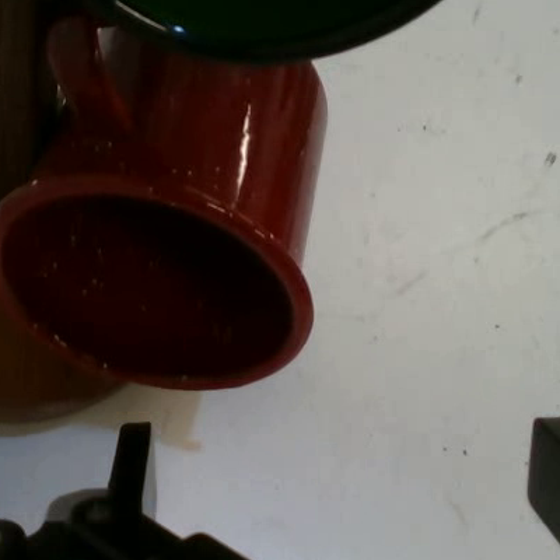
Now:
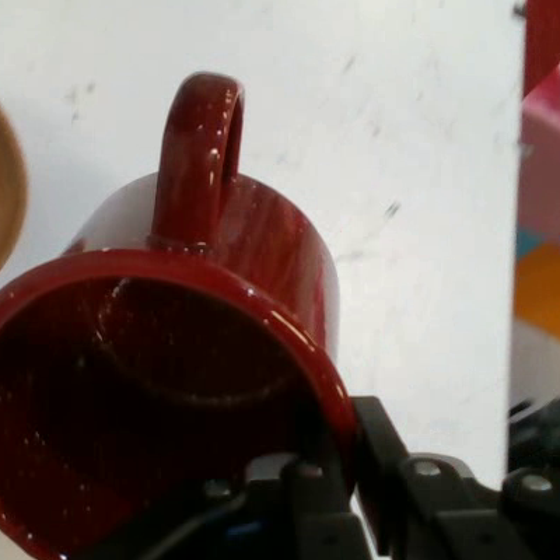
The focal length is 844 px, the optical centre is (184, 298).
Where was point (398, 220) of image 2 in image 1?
[557, 171]
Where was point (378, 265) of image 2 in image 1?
[545, 221]
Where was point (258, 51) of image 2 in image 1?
hidden
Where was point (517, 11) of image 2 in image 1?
out of view
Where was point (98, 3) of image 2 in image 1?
hidden
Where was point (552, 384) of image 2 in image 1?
out of view
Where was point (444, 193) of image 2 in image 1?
out of view
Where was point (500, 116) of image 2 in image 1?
out of view
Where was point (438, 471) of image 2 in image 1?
on the gripper
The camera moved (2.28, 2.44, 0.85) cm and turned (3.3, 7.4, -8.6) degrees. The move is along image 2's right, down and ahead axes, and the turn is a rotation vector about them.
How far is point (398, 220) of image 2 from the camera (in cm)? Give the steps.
Same point in image 1: (557, 171)
Lens distortion: small
Without the rotation = (557, 171) rotated by (-3.3, -7.4, 8.6) degrees = (442, 271)
Disparity in y = 271 - 220 = 51 px
Pixels from centre = 271 - 298 = -27 px
Depth = (focal length * move down - pixels from centre * move ahead) / disparity = (844 * 2.44 - (-27) * 0.85) / 51 = (2059.36 - (-22.95)) / 51 = 2082.31 / 51 = 40.8 cm
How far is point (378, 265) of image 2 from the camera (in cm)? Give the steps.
Same point in image 1: (545, 221)
Lens distortion: small
Without the rotation = (545, 221) rotated by (-3.3, -7.4, 8.6) degrees = (425, 316)
Disparity in y = 316 - 265 = 51 px
Pixels from centre = 316 - 298 = 18 px
Depth = (focal length * move down - pixels from centre * move ahead) / disparity = (844 * 2.44 - 18 * 0.85) / 51 = (2059.36 - 15.3) / 51 = 2044.06 / 51 = 40.1 cm
